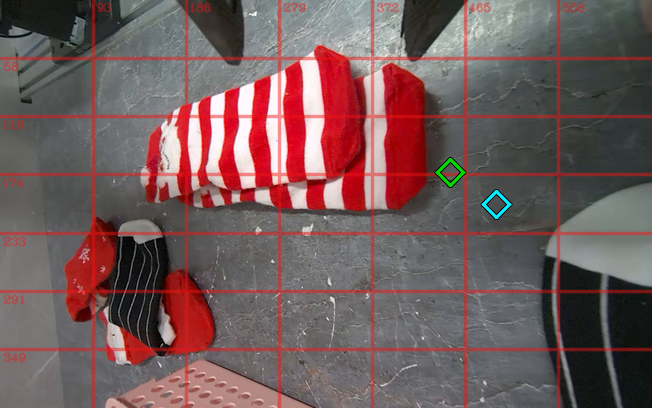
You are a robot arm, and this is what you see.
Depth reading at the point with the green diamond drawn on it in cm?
16.4 centimeters
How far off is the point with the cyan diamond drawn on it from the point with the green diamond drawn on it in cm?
2.8 centimeters
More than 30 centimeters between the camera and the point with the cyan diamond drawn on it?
no
